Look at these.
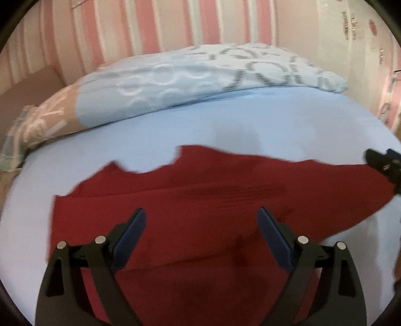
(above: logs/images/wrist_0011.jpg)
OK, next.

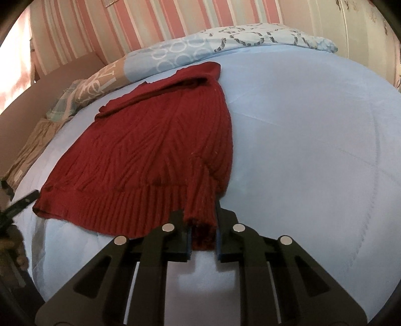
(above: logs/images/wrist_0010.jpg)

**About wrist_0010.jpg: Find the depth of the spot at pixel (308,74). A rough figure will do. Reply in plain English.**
Relative to the camera, the spot at pixel (308,74) sits at a depth of 292 millimetres.

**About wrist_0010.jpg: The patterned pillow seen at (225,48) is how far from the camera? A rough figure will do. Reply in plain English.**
The range from the camera to the patterned pillow seen at (225,48) is 592 millimetres.

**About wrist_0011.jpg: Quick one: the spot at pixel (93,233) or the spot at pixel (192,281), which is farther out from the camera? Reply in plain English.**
Of the pair the spot at pixel (192,281) and the spot at pixel (93,233), the one farther out is the spot at pixel (93,233).

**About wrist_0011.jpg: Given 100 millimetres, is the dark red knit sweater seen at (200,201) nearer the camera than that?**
no

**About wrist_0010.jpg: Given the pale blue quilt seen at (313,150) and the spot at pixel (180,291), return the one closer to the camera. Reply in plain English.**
Of the spot at pixel (180,291) and the pale blue quilt seen at (313,150), the one nearer the lens is the spot at pixel (180,291).

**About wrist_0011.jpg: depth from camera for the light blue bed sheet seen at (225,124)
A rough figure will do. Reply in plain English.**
From the lens, the light blue bed sheet seen at (225,124) is about 343 millimetres away.

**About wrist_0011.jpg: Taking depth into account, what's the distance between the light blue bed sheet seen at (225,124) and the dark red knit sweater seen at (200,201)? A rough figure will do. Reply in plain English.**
A straight line from the light blue bed sheet seen at (225,124) to the dark red knit sweater seen at (200,201) would be 205 millimetres long.

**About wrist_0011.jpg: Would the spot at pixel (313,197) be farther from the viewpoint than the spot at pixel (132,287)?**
yes

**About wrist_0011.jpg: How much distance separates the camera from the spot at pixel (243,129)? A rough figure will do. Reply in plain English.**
The z-distance from the camera to the spot at pixel (243,129) is 325 millimetres.

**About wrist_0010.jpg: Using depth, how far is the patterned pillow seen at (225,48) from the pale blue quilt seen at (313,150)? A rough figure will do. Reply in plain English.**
From the patterned pillow seen at (225,48) to the pale blue quilt seen at (313,150) it is 697 millimetres.

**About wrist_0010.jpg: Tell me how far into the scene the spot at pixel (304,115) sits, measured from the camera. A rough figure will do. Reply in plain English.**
From the lens, the spot at pixel (304,115) is about 181 millimetres away.

